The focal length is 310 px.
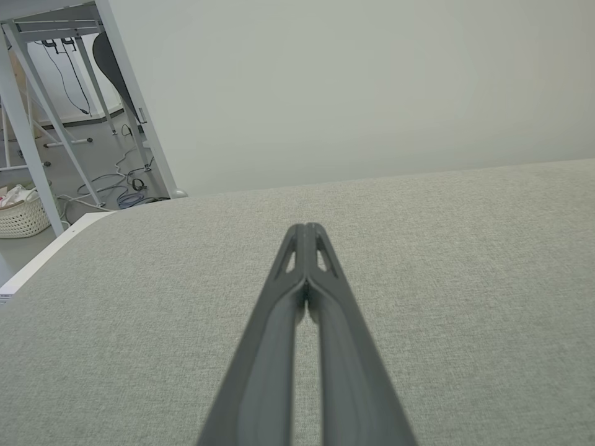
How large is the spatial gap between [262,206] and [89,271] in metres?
0.230

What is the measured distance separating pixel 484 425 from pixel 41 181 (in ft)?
4.274

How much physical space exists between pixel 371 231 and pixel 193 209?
0.268m

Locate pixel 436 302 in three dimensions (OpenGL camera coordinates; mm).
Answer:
(117, -67, -256)

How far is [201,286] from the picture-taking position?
1.013ft

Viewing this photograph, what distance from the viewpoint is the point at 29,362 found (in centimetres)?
26.3

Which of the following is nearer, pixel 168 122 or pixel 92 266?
pixel 92 266

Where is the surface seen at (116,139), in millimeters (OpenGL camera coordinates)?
(-1378, 637, -2250)

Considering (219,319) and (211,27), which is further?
(211,27)

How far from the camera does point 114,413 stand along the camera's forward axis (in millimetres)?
219

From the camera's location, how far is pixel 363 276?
289mm

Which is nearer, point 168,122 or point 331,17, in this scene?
point 331,17

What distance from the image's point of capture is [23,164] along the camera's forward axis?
2051mm

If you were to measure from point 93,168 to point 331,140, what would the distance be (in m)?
1.790

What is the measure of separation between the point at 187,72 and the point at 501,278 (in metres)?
0.654

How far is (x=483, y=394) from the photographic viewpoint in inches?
7.79

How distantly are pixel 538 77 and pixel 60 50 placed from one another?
9.200 ft

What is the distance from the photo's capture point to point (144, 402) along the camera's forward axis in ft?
0.732

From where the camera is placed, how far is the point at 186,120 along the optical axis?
0.683 m

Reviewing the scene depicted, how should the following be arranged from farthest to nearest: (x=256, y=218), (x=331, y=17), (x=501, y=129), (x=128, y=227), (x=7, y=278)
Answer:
(x=7, y=278) → (x=501, y=129) → (x=331, y=17) → (x=128, y=227) → (x=256, y=218)

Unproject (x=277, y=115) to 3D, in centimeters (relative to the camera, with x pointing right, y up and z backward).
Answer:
(-4.1, 23.7, -65.5)

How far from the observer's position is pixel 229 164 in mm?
740

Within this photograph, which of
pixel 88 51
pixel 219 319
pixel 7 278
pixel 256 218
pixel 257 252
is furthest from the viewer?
pixel 88 51
